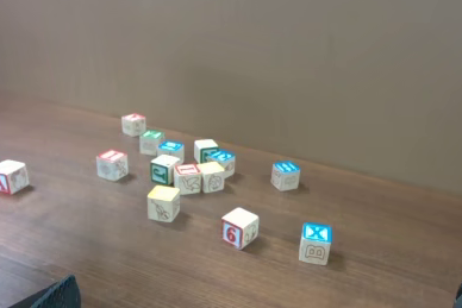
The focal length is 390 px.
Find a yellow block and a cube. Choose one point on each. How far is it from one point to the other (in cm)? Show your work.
Yellow block: pixel (163, 194), depth ≈ 44.7 cm
Cube: pixel (239, 220), depth ≈ 41.3 cm
Difference across the image ≈ 9.4 cm
Depth difference = 44.7 - 41.3 = 3.4 cm
Total distance = √(difference across the image² + depth difference²) = √(9.4² + 3.4²) = 10.0 cm
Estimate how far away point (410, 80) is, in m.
0.555
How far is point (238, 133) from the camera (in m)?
0.679
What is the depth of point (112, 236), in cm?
41.6
